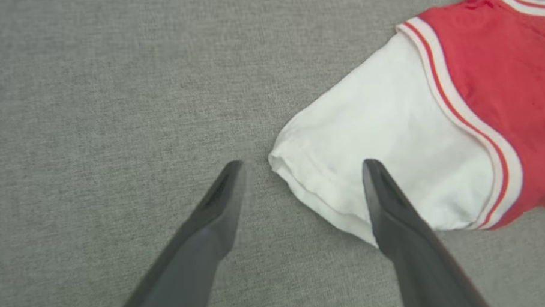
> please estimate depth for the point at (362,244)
About 15.4 cm
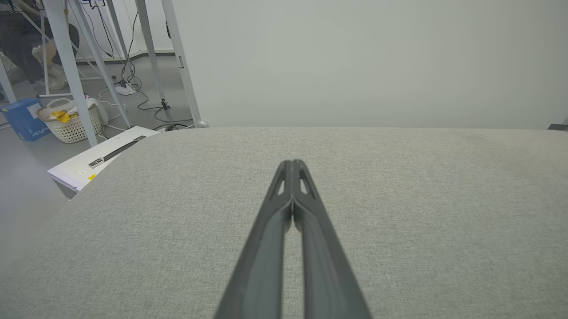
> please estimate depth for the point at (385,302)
About 18.0 cm
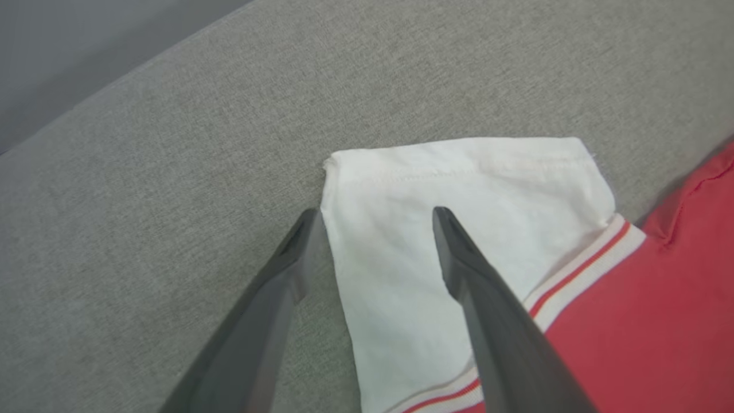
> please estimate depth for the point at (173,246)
About 11.1 cm
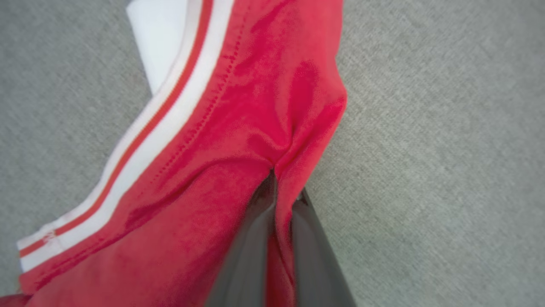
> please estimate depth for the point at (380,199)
About 9.2 cm
